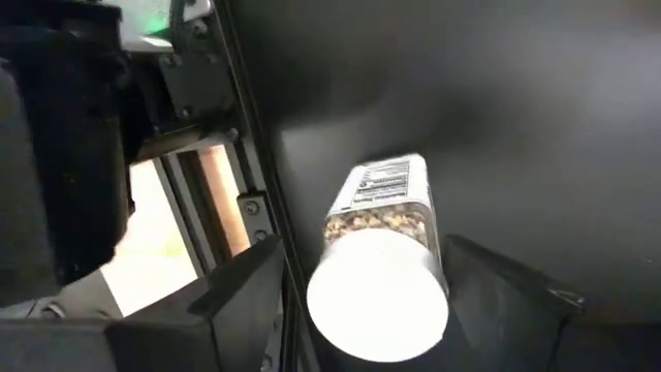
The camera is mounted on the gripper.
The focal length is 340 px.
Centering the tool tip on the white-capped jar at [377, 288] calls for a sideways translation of 4 millimeters to the right.
